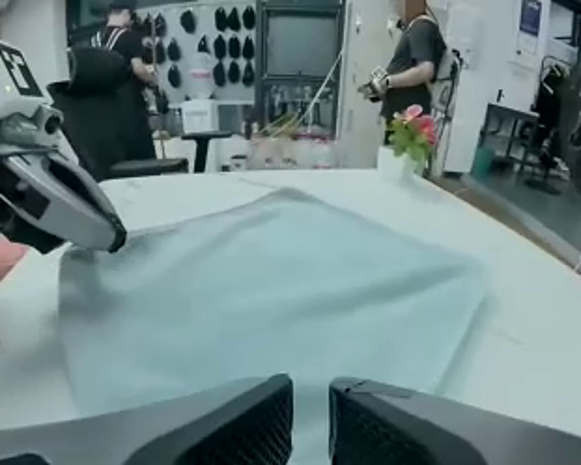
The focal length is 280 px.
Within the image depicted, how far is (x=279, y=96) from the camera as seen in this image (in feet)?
10.249

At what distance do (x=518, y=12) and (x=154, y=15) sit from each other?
13.813 ft

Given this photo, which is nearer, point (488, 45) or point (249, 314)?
point (249, 314)

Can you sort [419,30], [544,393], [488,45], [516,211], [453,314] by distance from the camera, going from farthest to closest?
1. [488,45]
2. [516,211]
3. [419,30]
4. [453,314]
5. [544,393]

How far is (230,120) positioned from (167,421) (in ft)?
11.843

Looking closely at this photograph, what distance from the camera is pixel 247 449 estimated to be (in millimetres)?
77

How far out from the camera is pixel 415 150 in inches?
19.58

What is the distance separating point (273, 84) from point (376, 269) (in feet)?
10.897

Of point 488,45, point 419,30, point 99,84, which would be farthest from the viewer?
point 488,45

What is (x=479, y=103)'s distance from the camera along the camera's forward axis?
2307mm

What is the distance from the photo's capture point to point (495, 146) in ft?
9.011

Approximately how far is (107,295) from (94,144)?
954mm

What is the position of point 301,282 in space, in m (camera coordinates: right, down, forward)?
(0.010, 0.046, 0.254)

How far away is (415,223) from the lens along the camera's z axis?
39.1cm

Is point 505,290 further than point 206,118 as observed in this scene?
No

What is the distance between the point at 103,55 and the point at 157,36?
2.765 m

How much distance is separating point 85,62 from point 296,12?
2786 millimetres

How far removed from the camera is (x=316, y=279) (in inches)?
10.19

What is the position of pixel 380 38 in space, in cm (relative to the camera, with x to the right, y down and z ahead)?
(78.0, -176.4, 219.2)

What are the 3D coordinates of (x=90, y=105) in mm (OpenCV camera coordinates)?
(-768, -486, 921)

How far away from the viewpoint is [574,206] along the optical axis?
196.5 cm

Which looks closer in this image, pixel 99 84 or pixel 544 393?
pixel 544 393

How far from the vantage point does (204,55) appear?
2608 mm
